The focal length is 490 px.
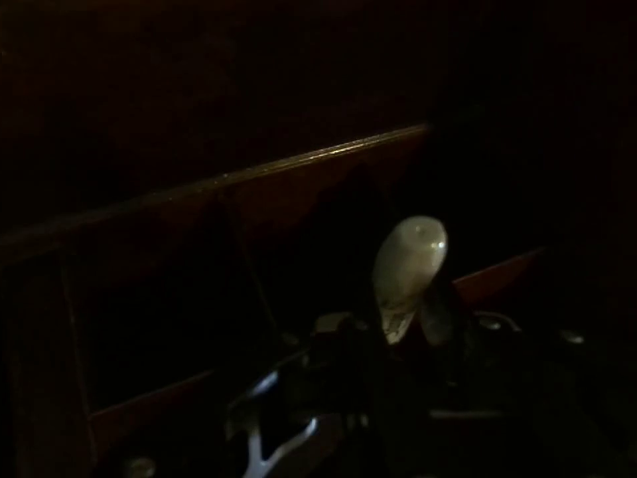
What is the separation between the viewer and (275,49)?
30.0cm

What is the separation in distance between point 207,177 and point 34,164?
11.4 centimetres

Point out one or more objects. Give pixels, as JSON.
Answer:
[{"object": "marker", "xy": [413, 257]}]

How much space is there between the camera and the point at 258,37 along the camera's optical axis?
11.36 inches

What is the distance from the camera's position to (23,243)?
33.1 centimetres

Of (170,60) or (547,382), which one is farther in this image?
(170,60)

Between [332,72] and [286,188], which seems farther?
[286,188]

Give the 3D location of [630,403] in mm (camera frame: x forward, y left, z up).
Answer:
(107, -68, -36)

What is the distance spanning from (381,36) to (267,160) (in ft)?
0.402

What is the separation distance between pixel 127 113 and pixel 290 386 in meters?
0.236

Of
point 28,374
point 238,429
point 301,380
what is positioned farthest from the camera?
point 28,374

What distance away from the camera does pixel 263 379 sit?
10.4cm

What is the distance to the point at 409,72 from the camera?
368 millimetres

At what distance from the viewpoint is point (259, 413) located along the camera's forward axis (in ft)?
0.342

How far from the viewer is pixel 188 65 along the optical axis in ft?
0.930

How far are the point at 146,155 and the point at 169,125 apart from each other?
0.028m

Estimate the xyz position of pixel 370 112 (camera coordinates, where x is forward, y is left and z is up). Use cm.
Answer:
(38.6, -4.1, 10.0)

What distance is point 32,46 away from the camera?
23.8 cm
